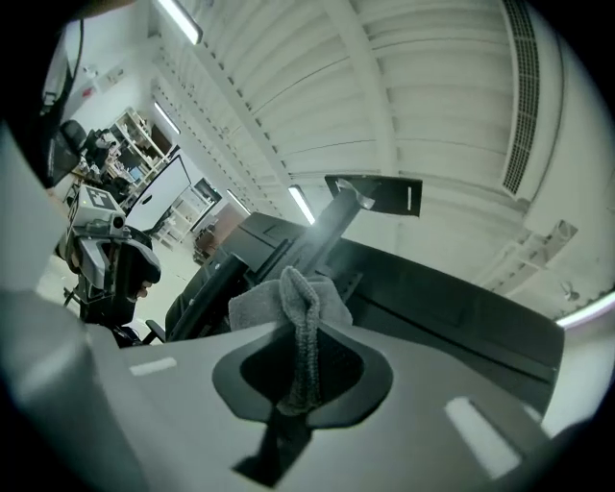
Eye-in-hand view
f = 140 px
Query: Tell me how far into the scene the cloth at (296, 310) sits, measured from the camera. Measure in centimetres.
Result: 9 cm.
Query: Find the distance between the spot at (178, 239) and the camera. Measure in centimetres.
Result: 357 cm.
Query: Given the spot at (379, 119) and the spot at (380, 239), return the one farther from the camera.
Result: The spot at (380, 239).
Query: What's the camera depth reading for the spot at (240, 176), in centimetres?
Result: 317 cm.
Query: how far away is the spot at (407, 309) from the camera in this shot
Measure in centimetres.
Result: 21 cm.
Query: Which is nearer in depth, the spot at (392, 307) or the spot at (321, 325)?
Result: The spot at (321, 325).
